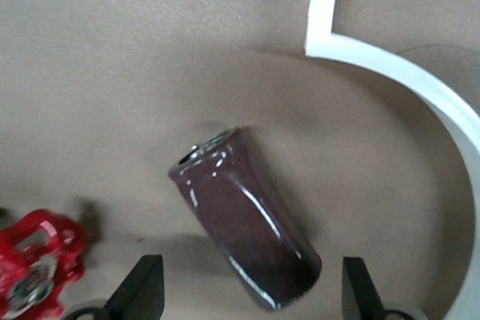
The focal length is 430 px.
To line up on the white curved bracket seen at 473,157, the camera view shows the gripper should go up.
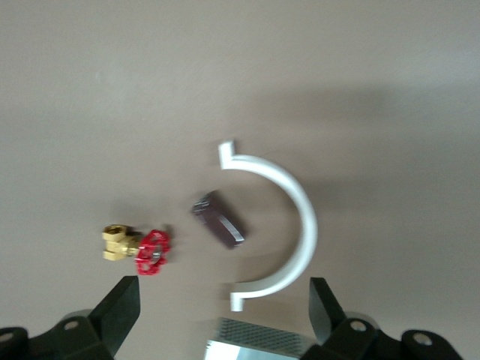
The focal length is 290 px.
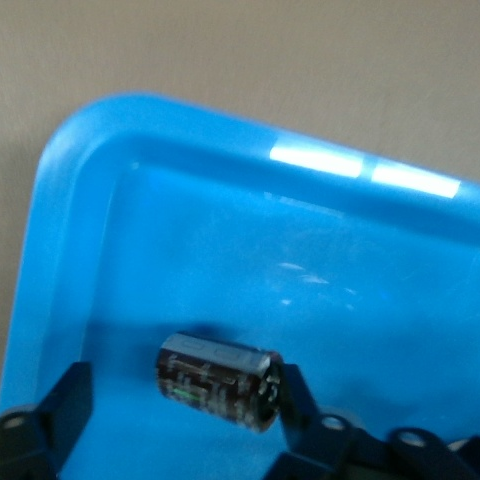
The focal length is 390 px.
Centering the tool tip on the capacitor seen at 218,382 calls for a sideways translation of 0.014 m to the right.
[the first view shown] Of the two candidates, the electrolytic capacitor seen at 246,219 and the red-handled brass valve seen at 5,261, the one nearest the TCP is the electrolytic capacitor.
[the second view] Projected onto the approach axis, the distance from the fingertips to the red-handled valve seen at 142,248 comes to 0.137 m.
